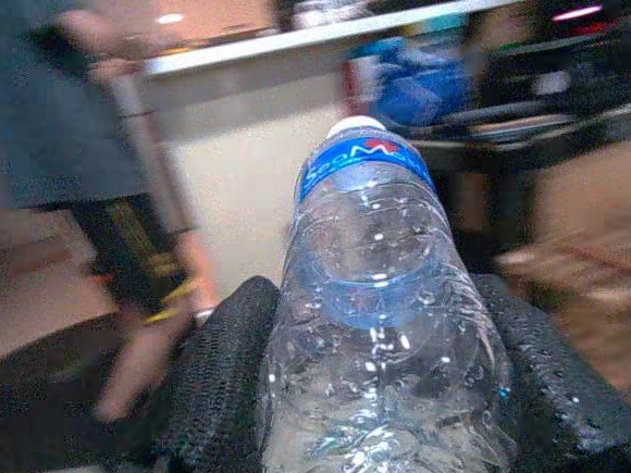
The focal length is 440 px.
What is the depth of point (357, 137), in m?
0.122
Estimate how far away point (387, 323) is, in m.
0.072
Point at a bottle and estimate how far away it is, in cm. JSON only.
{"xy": [384, 399], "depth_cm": 6.9}
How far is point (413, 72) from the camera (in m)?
1.164
